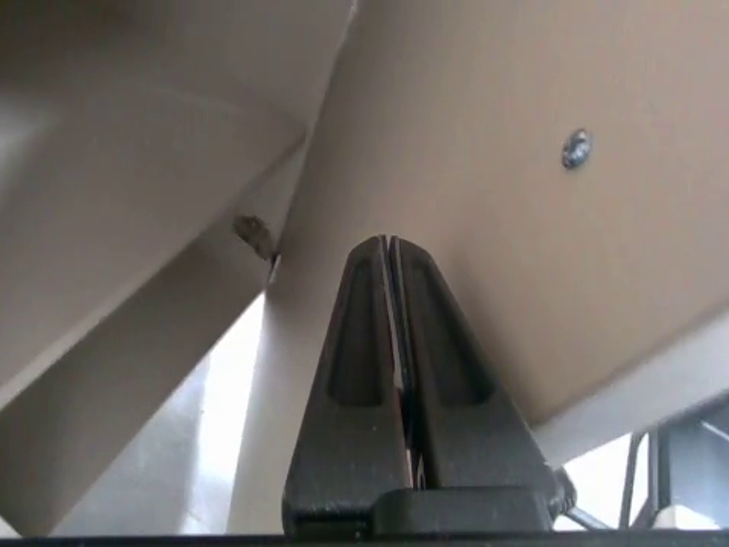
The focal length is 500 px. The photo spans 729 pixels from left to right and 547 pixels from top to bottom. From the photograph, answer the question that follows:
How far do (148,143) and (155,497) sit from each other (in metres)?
0.46

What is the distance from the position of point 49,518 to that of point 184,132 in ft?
1.23

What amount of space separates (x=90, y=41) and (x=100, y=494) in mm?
507

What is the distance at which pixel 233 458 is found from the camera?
68.1 centimetres

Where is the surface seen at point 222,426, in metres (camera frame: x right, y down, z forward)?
(-0.201, 0.216, 0.691)

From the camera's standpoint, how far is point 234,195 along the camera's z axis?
0.40 metres

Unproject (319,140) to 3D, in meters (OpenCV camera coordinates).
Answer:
(-0.041, -0.120, 0.448)

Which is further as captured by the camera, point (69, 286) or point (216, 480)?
point (216, 480)

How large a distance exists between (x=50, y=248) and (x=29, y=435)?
270 millimetres

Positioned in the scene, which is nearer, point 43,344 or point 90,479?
point 43,344

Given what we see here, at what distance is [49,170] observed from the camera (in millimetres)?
339

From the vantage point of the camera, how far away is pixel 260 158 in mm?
427

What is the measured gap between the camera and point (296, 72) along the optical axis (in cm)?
43.6

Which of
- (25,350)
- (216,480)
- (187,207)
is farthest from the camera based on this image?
(216,480)

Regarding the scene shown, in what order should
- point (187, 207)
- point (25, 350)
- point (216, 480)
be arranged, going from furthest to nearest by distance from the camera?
1. point (216, 480)
2. point (187, 207)
3. point (25, 350)

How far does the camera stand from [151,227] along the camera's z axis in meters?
0.35

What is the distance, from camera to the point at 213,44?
448 mm

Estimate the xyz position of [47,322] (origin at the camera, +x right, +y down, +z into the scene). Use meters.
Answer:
(-0.183, 0.028, 0.278)

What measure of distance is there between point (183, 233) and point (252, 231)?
240 millimetres

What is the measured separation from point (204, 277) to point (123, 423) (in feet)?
0.68

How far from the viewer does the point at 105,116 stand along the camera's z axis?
1.268 ft

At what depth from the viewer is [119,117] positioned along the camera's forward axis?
39.1 centimetres
